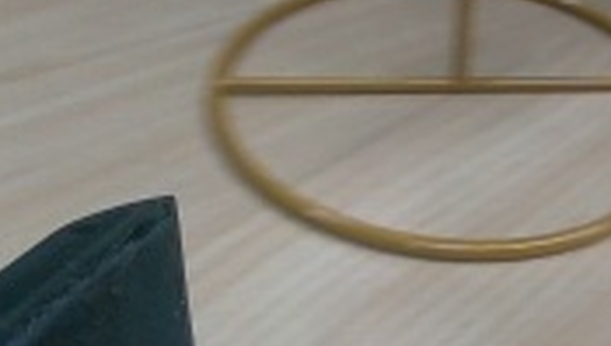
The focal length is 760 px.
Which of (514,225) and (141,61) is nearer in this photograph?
(514,225)

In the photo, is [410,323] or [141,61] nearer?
[410,323]

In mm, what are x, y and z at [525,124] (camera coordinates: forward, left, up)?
(238, -71, 16)

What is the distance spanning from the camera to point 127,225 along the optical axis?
0.088 meters

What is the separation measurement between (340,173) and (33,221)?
80 mm

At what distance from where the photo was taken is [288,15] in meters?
0.295

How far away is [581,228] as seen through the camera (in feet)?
0.639

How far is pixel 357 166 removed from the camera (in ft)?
0.738

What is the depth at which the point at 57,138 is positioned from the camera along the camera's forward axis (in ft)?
0.798

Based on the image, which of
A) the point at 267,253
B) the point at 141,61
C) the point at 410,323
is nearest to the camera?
the point at 410,323

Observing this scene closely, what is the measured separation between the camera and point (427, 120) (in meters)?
0.241

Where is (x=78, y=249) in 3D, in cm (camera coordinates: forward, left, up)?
(8.3, 2.2, -0.8)

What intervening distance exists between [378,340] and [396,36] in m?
0.140

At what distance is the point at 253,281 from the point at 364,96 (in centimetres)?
8.4

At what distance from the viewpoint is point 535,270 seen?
0.190 m

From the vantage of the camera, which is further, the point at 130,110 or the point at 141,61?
the point at 141,61

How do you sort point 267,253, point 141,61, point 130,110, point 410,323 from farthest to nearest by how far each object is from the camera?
point 141,61
point 130,110
point 267,253
point 410,323

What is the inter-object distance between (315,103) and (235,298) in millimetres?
83

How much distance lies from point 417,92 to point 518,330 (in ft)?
0.334

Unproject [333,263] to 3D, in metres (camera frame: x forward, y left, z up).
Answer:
(0.196, -0.008, -0.023)

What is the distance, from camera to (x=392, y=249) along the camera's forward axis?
19.7 cm

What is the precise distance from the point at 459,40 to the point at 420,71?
0.022m

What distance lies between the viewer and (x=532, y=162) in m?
0.222
